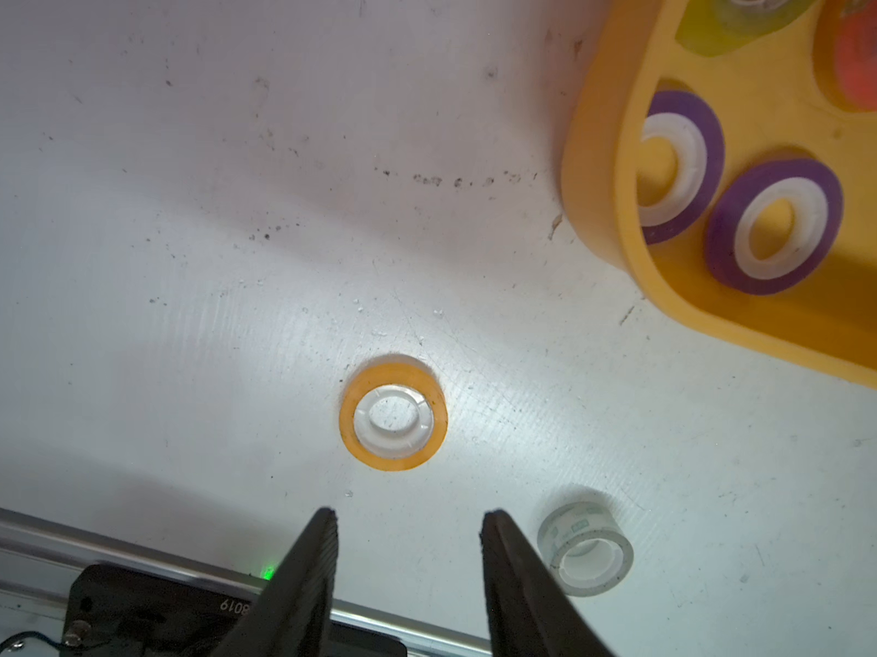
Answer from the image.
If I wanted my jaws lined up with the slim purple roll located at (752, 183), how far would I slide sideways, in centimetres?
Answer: right by 14.4
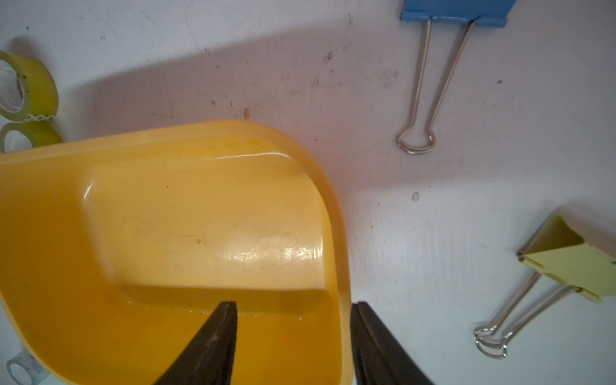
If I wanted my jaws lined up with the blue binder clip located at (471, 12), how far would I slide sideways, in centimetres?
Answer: right by 8.8
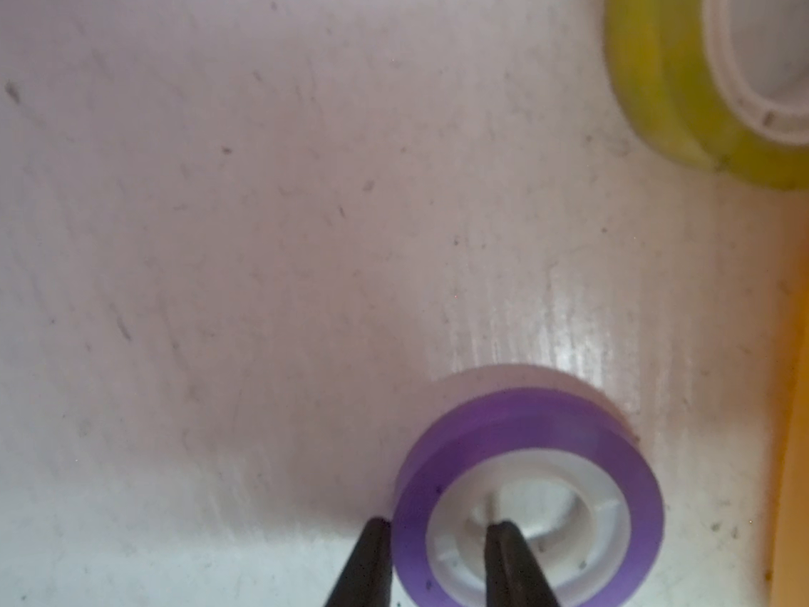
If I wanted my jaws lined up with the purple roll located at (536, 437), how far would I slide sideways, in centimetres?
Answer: right by 1.8
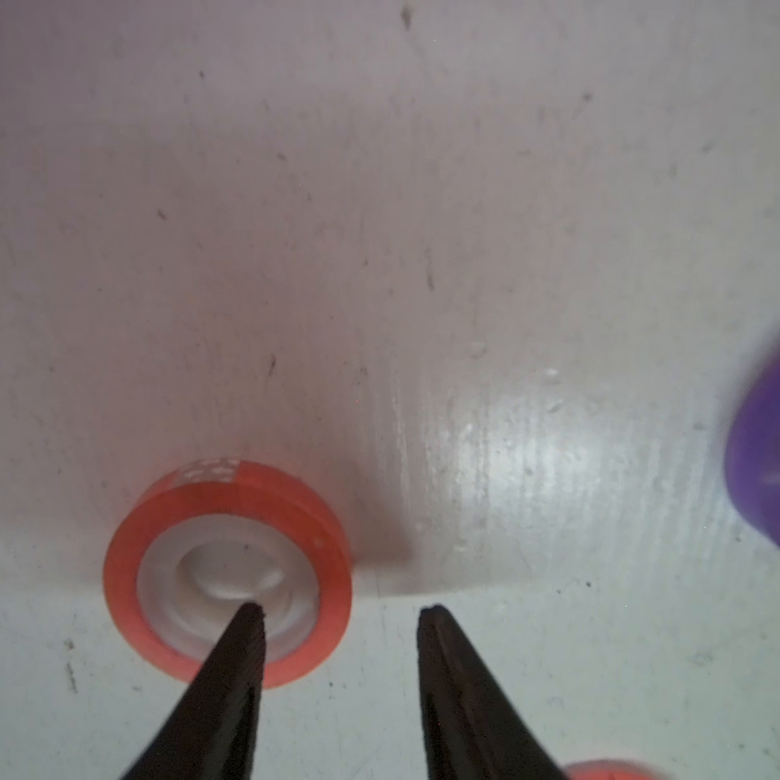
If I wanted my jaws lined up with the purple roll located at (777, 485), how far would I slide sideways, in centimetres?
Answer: right by 8.7
